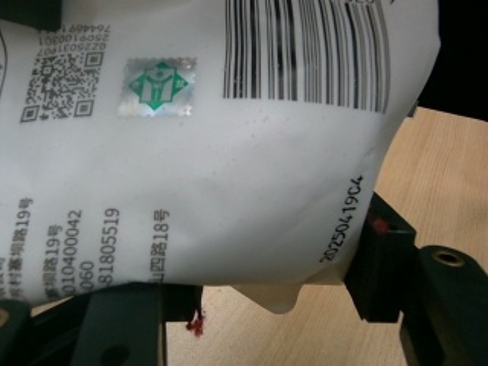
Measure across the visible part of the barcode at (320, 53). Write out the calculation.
True size: about 2.8 cm
Endpoints: (226, 51), (387, 56)
Size in pixels = sqrt((387 - 226)^2 + (56 - 51)^2) = 161 px
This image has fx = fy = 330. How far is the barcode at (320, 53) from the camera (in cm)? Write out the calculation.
Distance = focal length * true size / size in pixels = 330 * 2.8 / 161 = 5.7 cm
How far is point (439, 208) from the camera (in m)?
0.244
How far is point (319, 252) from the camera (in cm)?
6.4
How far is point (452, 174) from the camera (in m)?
0.276
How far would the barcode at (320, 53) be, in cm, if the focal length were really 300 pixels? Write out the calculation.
Distance = focal length * true size / size in pixels = 300 * 2.8 / 161 = 5.2 cm
